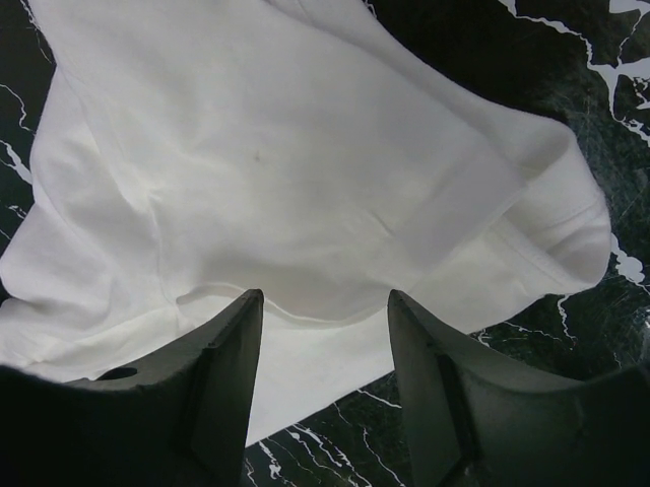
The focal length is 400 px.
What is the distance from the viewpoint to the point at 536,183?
144 mm

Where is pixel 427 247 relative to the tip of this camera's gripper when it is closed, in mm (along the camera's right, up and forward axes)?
(43, 20, 19)

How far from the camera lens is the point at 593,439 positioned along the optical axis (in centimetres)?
4.0

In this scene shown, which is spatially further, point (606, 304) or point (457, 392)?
point (606, 304)

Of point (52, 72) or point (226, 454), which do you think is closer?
point (226, 454)

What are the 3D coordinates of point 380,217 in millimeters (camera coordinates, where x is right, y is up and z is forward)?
(23, 13, 175)

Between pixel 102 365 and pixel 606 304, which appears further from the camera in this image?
pixel 102 365

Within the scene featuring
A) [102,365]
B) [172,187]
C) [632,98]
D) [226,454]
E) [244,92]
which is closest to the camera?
[226,454]

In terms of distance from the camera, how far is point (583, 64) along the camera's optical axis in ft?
0.435

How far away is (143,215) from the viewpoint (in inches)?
8.40

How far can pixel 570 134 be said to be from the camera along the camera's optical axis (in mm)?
137

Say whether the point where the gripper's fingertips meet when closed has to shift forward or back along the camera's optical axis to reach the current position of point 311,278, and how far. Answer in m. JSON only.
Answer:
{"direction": "forward", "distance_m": 0.048}

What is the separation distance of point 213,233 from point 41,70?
125mm

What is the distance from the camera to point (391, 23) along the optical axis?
0.476 ft

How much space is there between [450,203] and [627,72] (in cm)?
7.0

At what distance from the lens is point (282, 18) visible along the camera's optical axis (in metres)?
0.150

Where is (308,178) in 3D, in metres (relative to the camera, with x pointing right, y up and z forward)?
(-0.009, 0.031, 0.179)

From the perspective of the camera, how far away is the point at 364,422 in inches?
10.16

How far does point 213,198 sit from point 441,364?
15.1 centimetres

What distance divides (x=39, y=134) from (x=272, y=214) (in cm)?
13.4

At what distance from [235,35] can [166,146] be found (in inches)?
2.43

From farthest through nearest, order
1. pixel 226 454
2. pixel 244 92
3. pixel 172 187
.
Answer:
pixel 172 187, pixel 244 92, pixel 226 454

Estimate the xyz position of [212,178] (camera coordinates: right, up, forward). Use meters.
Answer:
(-0.056, 0.034, 0.193)

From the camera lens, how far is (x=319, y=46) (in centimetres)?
15.1

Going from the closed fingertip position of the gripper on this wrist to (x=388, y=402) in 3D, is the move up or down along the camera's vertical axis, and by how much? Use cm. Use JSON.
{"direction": "down", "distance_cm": 7.5}

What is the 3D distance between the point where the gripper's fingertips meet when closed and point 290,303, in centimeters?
5.1

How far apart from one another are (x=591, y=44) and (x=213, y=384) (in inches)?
6.06
